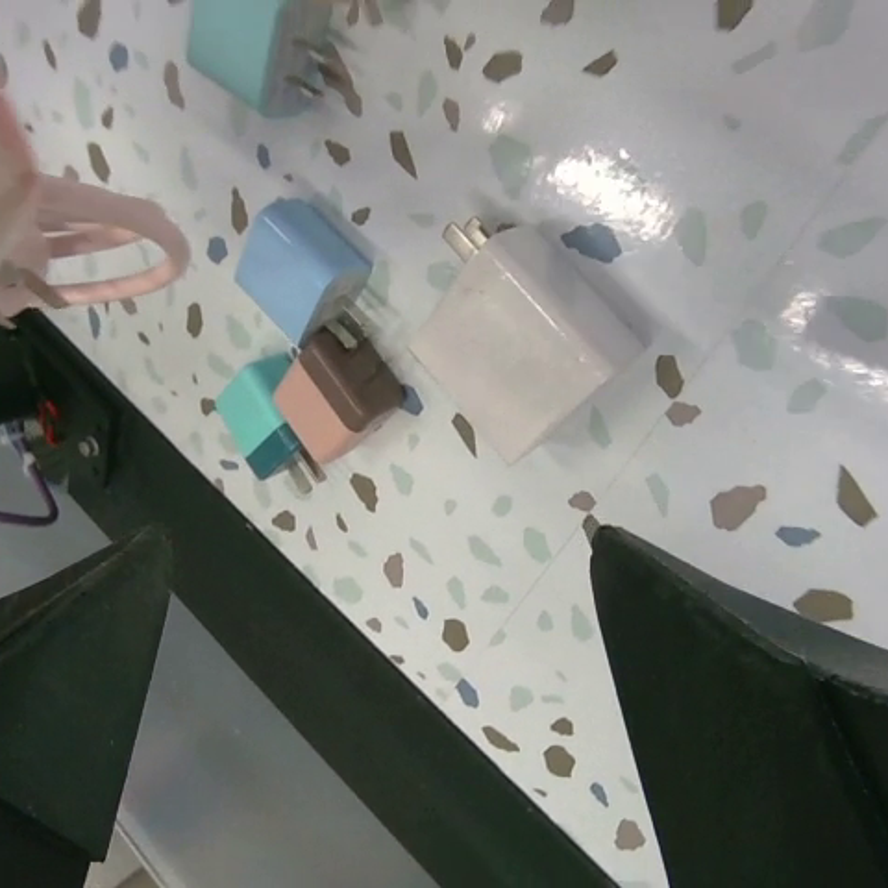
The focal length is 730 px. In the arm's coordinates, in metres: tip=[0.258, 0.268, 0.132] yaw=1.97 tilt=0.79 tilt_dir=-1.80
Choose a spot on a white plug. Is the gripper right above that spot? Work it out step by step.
White plug: at (522, 341)
Where the gripper would land: (593, 403)
Gap right in the image ≈ -0.023 m
Gap up in the image ≈ 0.016 m
Image right, in the arm's axes = (cos(yaw), sin(yaw)) = (cos(1.97), sin(1.97)) = (-0.389, 0.921)
Image up, in the arm's axes = (-sin(yaw), cos(yaw)) = (-0.921, -0.389)
Move = gap right × image right + gap up × image up = -0.023 × (-0.389, 0.921) + 0.016 × (-0.921, -0.389) = (-0.006, -0.027) m
New position = tip + move = (0.258, 0.268) + (-0.006, -0.027) = (0.252, 0.241) m
Distance to move = √((-0.006)² + (-0.027)²) = 0.028 m
Lined up (within 0.02 m)? 0.028 ≥ 0.02, so no
